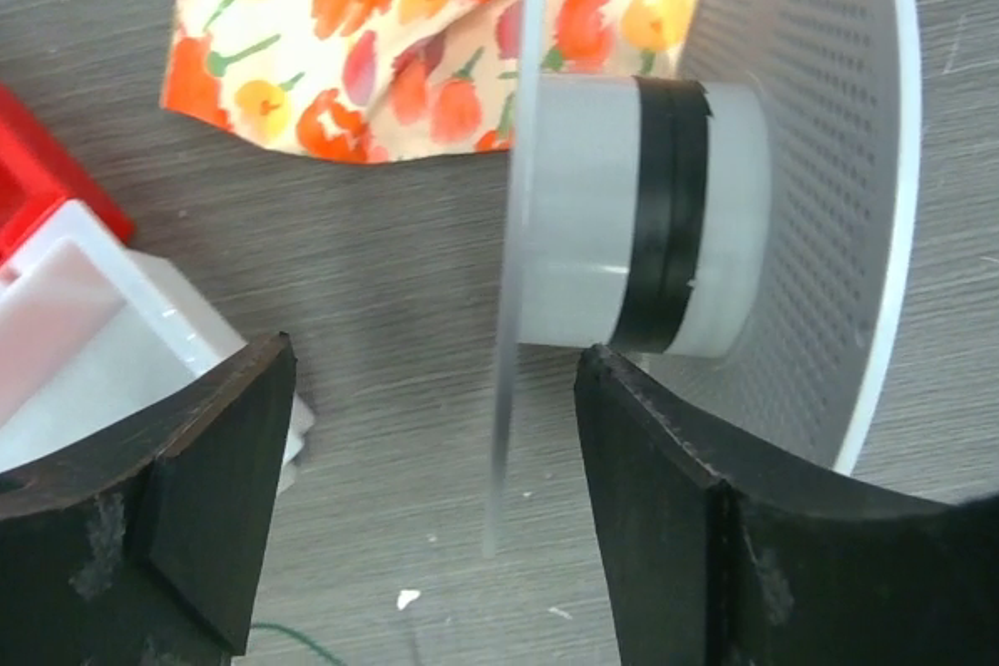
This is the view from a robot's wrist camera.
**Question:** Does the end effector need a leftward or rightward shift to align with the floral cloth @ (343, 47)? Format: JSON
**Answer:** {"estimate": "left"}

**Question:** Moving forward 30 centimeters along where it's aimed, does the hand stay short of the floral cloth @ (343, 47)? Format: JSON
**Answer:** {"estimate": false}

